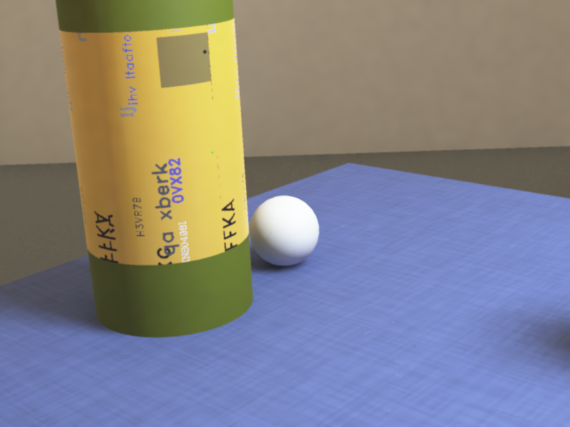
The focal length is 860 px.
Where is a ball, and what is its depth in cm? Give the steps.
Pixel: (283, 230)
Opposite edges: (259, 206), (308, 255)
Span in the image = sqrt((308 - 259)**2 + (255 - 206)**2) = 69 px
Physical span ~ 4.2 cm
Distance from the camera = focal length * physical span / span in the image = 860 * 4.2 / 69 = 52.3 cm
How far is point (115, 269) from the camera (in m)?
0.44
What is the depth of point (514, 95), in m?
3.66
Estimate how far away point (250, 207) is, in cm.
65.3
